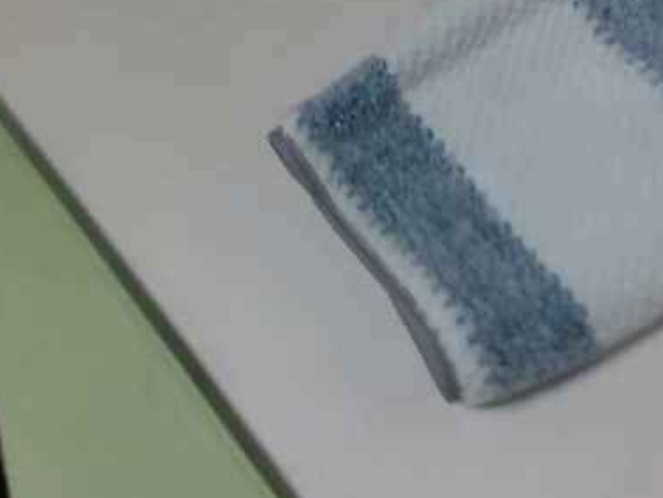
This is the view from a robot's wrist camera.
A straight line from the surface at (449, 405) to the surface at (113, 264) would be 17.0 cm long.
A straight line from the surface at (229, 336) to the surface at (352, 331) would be 5.5 cm long.
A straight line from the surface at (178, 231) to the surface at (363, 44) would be 12.7 cm long.
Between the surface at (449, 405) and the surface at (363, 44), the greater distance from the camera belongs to the surface at (363, 44).
